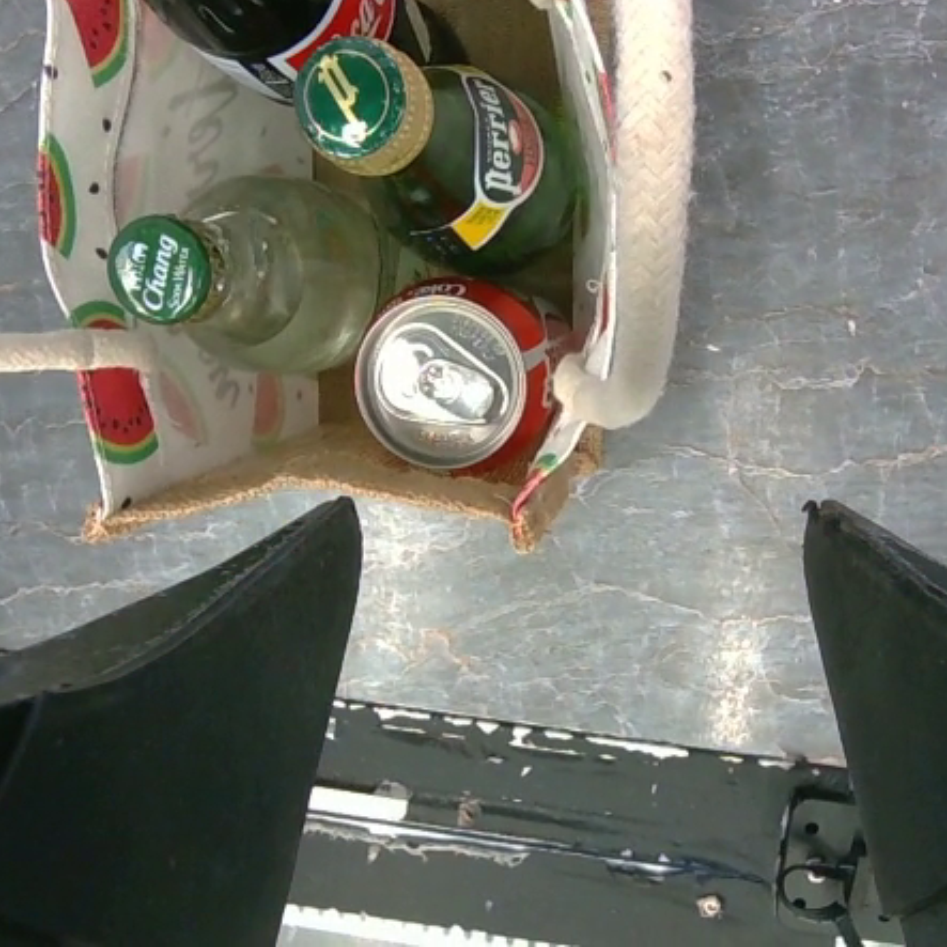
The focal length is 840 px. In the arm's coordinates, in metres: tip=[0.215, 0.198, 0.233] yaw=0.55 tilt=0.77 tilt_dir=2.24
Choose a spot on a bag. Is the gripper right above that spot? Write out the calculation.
Bag: pixel (146, 125)
Spot straight below the gripper: (637, 413)
Gap right in the picture: about -0.148 m
Gap up in the picture: about 0.099 m
Picture right, in the arm's axes = (cos(yaw), sin(yaw)) = (cos(0.55), sin(0.55)) = (0.853, 0.523)
Picture up, in the arm's axes = (-sin(yaw), cos(yaw)) = (-0.523, 0.853)
Move = gap right * picture right + gap up * picture up = -0.148 * (0.853, 0.523) + 0.099 * (-0.523, 0.853) = (-0.178, 0.007) m
Goal = tip + move = (0.215, 0.198) + (-0.178, 0.007) = (0.037, 0.205) m
Length of the move = sqrt((-0.178)^2 + 0.007^2) = 0.178 m
Lined up (within 0.02 m)? 0.178 >= 0.02, so no
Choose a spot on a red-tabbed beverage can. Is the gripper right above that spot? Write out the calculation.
Red-tabbed beverage can: pixel (458, 353)
Spot straight below the gripper: (637, 413)
Gap right in the picture: about -0.050 m
Gap up in the picture: about 0.028 m
Picture right, in the arm's axes = (cos(yaw), sin(yaw)) = (cos(0.55), sin(0.55)) = (0.853, 0.523)
Picture up, in the arm's axes = (-sin(yaw), cos(yaw)) = (-0.523, 0.853)
Move = gap right * picture right + gap up * picture up = -0.050 * (0.853, 0.523) + 0.028 * (-0.523, 0.853) = (-0.057, -0.002) m
Goal = tip + move = (0.215, 0.198) + (-0.057, -0.002) = (0.158, 0.196) m
Length of the move = sqrt((-0.057)^2 + (-0.002)^2) = 0.057 m
Lined up (within 0.02 m)? 0.057 >= 0.02, so no
